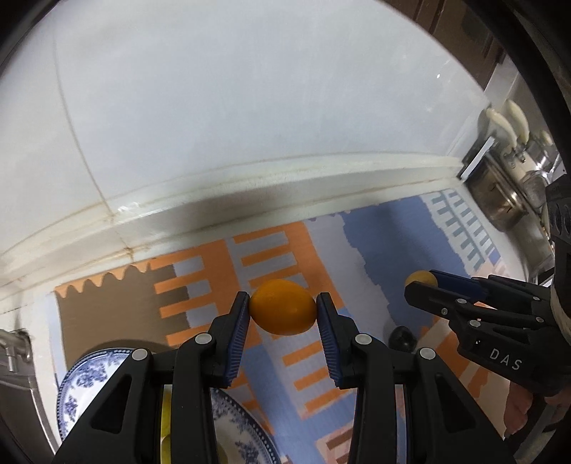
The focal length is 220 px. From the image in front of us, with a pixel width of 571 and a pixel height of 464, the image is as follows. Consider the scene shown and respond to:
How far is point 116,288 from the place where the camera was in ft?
0.534

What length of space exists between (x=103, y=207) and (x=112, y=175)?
1.53 inches

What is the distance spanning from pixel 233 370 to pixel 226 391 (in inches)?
4.09

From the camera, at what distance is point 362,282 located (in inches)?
8.68

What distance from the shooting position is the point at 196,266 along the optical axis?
0.194 meters

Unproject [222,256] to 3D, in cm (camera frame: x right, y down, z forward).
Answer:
(-5.8, 1.3, 20.4)

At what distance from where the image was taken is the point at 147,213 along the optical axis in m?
0.172

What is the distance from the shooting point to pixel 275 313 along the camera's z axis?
0.108m

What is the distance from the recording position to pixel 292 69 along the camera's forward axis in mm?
130

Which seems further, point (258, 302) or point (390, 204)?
point (390, 204)

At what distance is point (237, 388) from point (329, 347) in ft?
0.367

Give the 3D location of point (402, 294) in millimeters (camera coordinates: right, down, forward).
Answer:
(136, 59, 220)

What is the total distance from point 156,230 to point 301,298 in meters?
0.161

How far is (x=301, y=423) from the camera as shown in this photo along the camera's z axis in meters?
0.136

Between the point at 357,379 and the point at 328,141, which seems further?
the point at 328,141

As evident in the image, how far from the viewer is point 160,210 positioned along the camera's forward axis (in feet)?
0.581

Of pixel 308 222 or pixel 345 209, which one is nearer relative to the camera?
pixel 308 222

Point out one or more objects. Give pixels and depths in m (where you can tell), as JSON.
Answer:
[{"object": "blue-patterned plate", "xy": [85, 371]}, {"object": "orange fruit", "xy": [283, 311], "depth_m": 0.108}]
